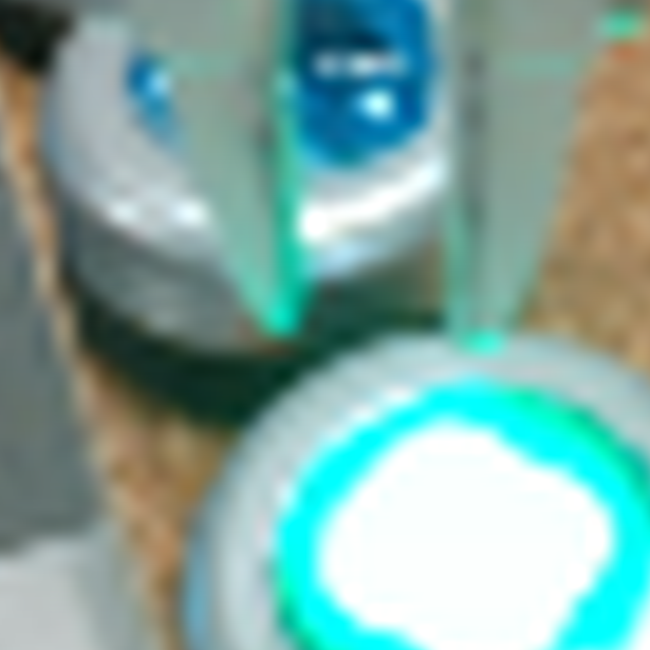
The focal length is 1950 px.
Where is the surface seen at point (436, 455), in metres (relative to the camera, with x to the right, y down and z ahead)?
(0.013, 0.015, 0.224)

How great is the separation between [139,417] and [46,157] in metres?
0.039

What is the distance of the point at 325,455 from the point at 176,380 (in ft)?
0.175

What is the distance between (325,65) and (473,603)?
8.4 centimetres

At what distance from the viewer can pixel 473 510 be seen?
219 mm

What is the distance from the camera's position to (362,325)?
10.21 inches

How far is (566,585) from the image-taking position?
212mm

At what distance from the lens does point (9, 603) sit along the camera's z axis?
80.5cm

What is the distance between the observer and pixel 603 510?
218 millimetres

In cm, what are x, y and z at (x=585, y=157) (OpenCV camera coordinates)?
(4.1, -2.7, 30.9)

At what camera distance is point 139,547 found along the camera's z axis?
0.875ft

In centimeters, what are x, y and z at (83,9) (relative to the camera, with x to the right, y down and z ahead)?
(-3.8, -5.0, 31.1)

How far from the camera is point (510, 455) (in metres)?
0.224

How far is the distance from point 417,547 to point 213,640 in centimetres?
2.4

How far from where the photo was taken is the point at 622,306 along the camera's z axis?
28.8cm

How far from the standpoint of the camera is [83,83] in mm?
268

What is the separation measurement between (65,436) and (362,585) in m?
1.469
